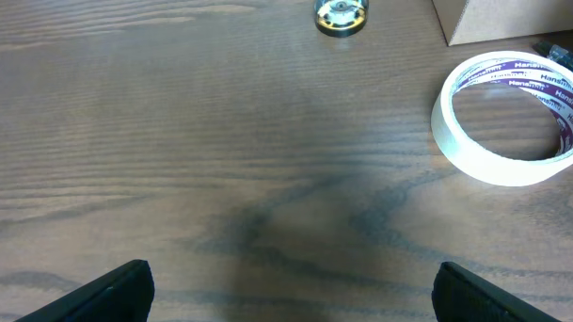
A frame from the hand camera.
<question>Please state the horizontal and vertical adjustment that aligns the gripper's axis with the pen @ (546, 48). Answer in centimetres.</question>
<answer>right by 19.4 centimetres and up by 5.4 centimetres</answer>
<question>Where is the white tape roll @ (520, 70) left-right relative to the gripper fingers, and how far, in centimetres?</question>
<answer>right by 15.9 centimetres</answer>
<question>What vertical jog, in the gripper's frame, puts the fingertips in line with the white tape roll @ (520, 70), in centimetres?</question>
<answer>up by 4.2 centimetres</answer>
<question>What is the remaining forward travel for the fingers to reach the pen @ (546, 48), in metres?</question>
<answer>0.176 metres</answer>
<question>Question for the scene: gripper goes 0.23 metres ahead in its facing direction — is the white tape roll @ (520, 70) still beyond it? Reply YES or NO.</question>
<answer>NO</answer>
